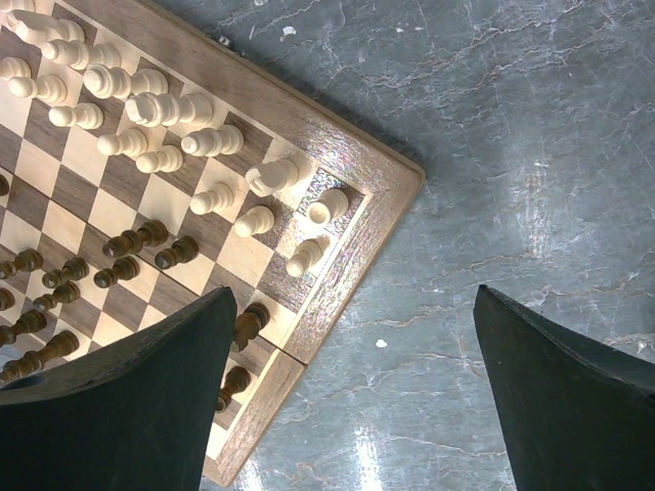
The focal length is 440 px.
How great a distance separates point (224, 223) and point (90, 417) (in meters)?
0.209

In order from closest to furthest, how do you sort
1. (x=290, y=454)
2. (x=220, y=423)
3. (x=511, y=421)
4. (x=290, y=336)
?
(x=511, y=421), (x=290, y=336), (x=220, y=423), (x=290, y=454)

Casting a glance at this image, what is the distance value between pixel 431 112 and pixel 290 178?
0.088 m

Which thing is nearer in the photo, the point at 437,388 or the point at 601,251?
the point at 601,251

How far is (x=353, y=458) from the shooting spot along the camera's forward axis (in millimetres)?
333

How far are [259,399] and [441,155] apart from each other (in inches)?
8.00

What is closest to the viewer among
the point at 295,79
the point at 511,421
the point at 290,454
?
the point at 511,421

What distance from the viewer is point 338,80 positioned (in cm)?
25.6

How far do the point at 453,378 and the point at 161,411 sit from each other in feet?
0.763

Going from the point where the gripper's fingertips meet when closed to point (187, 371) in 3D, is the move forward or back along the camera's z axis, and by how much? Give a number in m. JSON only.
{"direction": "back", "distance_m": 0.037}

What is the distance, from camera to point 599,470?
0.232 feet

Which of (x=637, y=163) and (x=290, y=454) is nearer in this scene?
(x=637, y=163)

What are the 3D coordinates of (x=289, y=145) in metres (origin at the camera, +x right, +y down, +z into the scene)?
(-0.021, -0.056, 0.250)

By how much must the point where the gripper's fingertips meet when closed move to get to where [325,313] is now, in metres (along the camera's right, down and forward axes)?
(-0.009, 0.024, 0.125)

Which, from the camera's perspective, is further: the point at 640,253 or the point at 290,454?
the point at 290,454

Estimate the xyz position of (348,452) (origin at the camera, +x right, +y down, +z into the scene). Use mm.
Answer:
(16, 157, 333)

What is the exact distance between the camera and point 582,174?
230 mm

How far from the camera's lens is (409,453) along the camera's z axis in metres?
0.317

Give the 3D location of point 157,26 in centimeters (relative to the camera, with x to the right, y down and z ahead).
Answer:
(-9.5, -12.3, 25.3)

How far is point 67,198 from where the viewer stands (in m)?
0.307

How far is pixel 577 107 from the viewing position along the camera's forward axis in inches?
8.75

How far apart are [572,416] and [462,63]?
0.669 ft

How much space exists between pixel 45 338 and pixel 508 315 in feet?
1.190

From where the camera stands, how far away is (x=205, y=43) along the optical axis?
9.79 inches

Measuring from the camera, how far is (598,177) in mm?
228

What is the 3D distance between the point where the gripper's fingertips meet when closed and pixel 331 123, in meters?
0.124

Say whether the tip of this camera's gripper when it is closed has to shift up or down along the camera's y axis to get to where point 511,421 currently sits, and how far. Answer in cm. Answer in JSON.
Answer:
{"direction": "down", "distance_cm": 2.9}
